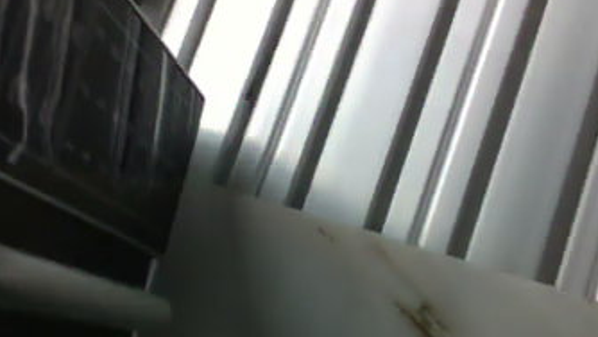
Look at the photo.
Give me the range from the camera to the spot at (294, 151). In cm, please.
Close to 35.3 cm.

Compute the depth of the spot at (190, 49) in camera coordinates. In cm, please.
Looks like 37.8 cm.

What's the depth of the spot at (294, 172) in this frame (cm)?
Maybe 35.1 cm.

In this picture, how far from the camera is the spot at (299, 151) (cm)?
35.3 cm, roughly.

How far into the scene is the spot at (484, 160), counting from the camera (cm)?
I'd say 33.2 cm.

